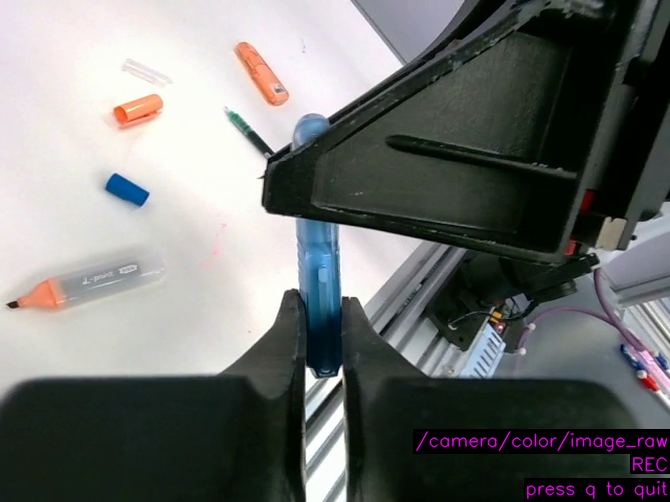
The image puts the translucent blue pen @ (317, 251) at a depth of 12 centimetres.
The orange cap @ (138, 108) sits 36 centimetres from the camera.
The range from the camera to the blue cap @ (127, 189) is 34 centimetres.
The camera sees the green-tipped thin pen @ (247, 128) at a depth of 44 centimetres.
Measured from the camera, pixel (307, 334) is 13 centimetres away.
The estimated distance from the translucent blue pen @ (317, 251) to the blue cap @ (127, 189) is 28 centimetres.
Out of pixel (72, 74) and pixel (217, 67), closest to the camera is pixel (72, 74).
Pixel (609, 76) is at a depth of 10 centimetres.
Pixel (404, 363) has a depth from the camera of 9 centimetres.
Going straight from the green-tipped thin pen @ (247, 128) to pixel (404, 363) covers 40 centimetres.
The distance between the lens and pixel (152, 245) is 34 centimetres.
